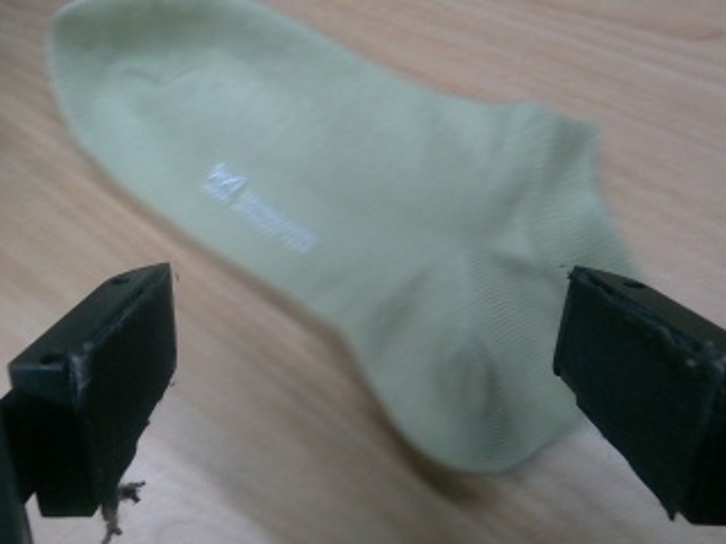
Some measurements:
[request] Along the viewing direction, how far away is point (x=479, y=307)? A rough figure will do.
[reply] Around 0.14 m.
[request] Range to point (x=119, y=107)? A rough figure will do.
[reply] Around 0.17 m.
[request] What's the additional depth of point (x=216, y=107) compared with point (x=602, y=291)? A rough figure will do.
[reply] Around 0.08 m.
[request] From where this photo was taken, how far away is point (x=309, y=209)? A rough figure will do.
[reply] Around 0.15 m.
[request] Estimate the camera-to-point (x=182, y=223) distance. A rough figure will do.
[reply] Around 0.15 m.
